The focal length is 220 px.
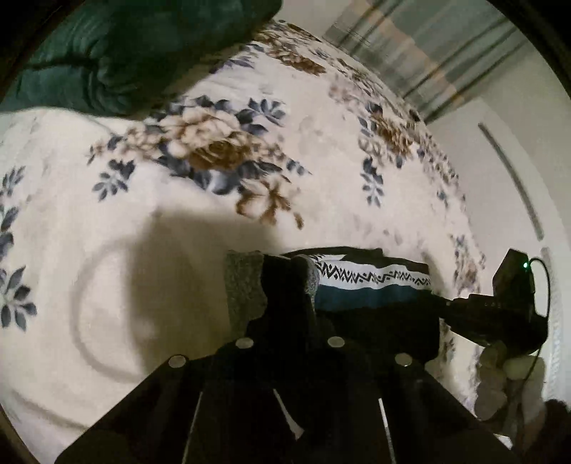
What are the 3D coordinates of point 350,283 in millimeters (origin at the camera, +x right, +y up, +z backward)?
(50, -30, -164)

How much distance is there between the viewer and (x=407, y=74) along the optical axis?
29.19 inches

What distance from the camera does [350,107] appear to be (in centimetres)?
33.9

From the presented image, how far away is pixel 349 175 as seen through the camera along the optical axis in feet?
0.853

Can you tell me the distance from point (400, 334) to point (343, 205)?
0.148m

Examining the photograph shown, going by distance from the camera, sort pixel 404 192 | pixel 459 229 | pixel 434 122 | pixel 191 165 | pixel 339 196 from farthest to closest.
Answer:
pixel 434 122 > pixel 459 229 > pixel 404 192 > pixel 339 196 > pixel 191 165

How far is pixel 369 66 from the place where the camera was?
0.766 meters

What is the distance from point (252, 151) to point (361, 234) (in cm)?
14.4

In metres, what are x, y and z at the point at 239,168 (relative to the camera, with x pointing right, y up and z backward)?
(-0.041, 0.067, -0.181)

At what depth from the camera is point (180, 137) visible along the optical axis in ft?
0.528

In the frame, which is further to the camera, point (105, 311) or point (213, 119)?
point (213, 119)

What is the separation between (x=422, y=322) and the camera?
0.610 feet

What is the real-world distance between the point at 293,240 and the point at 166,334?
0.399 ft

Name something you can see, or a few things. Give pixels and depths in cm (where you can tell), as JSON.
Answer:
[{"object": "dark green cushion", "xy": [136, 54]}, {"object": "floral blanket", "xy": [321, 89], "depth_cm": 31.4}]

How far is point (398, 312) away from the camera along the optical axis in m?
0.180

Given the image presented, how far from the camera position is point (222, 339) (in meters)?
0.127

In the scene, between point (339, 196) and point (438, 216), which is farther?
point (438, 216)

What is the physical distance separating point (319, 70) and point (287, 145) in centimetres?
29.5
